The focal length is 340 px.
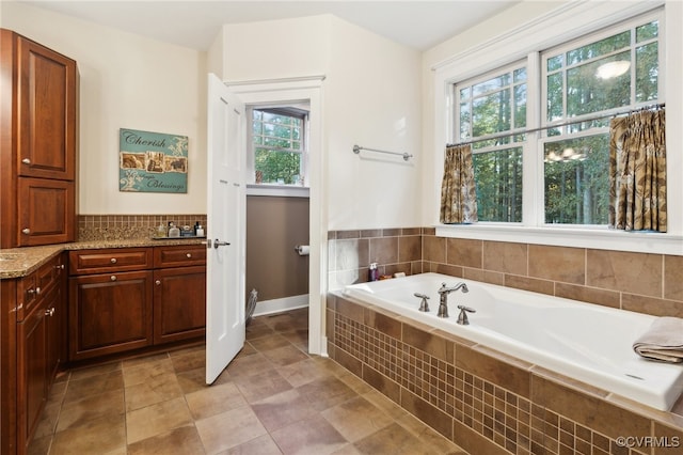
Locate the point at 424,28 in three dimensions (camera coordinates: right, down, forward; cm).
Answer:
(67, -162, 279)

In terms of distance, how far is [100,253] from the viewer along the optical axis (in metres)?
2.36

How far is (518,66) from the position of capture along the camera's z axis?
102 inches

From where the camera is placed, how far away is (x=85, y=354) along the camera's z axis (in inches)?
91.5

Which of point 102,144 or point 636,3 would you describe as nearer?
point 636,3

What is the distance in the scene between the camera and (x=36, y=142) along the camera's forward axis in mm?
2238

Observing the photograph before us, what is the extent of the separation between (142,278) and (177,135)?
1347 millimetres

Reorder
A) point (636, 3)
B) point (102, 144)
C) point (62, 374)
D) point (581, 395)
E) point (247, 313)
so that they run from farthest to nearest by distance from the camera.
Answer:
point (247, 313) > point (102, 144) > point (62, 374) > point (636, 3) > point (581, 395)

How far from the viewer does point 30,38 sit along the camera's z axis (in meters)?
2.39

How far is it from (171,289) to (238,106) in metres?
1.48

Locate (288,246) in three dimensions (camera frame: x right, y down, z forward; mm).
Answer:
(-582, 206, 3779)

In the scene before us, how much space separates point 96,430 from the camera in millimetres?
1688

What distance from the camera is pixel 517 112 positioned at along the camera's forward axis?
2615mm

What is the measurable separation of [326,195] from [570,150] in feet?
5.59

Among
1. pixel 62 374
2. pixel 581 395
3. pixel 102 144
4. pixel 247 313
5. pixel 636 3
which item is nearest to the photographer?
pixel 581 395

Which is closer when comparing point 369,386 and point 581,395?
point 581,395

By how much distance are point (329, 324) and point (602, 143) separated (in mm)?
2178

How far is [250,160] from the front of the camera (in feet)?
11.6

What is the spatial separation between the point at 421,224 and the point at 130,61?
9.49 ft

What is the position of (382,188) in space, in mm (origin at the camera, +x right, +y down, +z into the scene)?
(351, -332, 2928)

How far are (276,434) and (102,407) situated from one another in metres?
1.02

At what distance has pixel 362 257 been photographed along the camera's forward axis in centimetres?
280

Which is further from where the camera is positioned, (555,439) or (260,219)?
(260,219)
